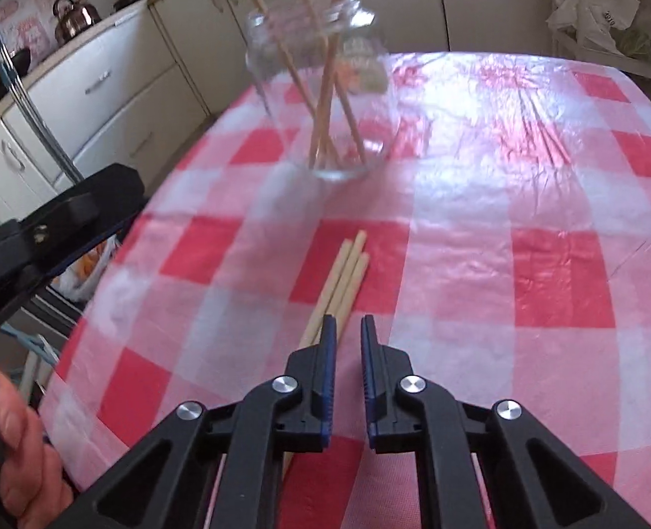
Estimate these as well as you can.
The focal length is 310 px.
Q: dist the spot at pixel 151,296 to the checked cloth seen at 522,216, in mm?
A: About 238 millimetres.
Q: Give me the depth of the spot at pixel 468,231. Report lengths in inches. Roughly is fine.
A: 6 inches.
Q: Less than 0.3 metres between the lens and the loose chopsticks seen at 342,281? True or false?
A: True.
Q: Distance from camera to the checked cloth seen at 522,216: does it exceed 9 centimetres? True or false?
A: True.
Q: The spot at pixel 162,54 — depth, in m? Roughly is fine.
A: It's roughly 0.98 metres from the lens.
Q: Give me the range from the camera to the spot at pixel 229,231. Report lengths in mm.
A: 204 millimetres.
